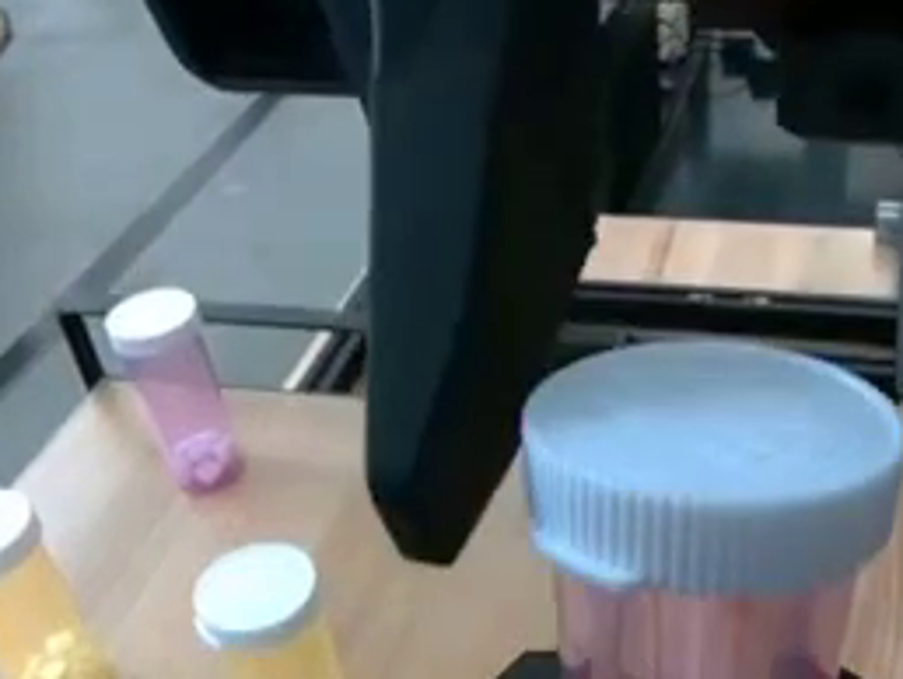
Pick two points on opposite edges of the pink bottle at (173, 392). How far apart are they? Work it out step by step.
Actual size ≈ 6.4 cm
Endpoints: (144, 292), (202, 490)
Size in pixels = √((202 - 144)² + (490 - 292)²) = 206 px
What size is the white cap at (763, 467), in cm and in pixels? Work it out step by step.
Actual size ≈ 2.5 cm
Endpoints: (526, 467), (901, 467)
Size in pixels = 901 - 526 = 375 px
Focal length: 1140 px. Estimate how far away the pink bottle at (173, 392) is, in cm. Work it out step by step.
Distance from the camera = focal length · actual size / size in pixels = 1140 · 6.4 / 206 = 35.4 cm
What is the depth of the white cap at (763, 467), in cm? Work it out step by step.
Distance from the camera = focal length · actual size / size in pixels = 1140 · 2.5 / 375 = 7.6 cm
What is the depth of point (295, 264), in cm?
236.1
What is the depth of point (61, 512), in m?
0.360
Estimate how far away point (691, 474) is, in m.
0.072
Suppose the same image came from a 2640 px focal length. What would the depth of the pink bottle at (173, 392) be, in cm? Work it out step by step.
Distance from the camera = focal length · actual size / size in pixels = 2640 · 6.4 / 206 = 82.0 cm
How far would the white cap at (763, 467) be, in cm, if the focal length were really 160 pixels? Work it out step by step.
Distance from the camera = focal length · actual size / size in pixels = 160 · 2.5 / 375 = 1.1 cm
